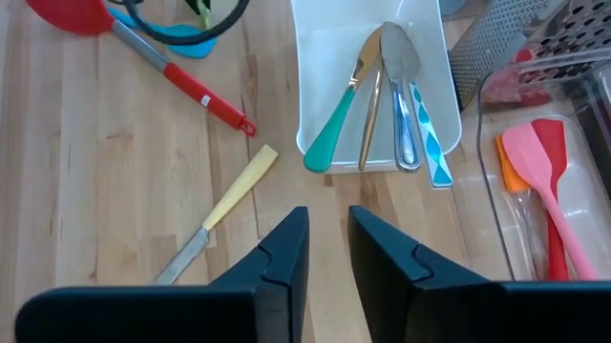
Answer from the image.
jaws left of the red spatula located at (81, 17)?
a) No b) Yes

a

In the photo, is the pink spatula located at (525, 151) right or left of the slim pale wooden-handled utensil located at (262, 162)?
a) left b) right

b

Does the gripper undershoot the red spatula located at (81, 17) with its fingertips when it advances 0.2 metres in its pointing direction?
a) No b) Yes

b

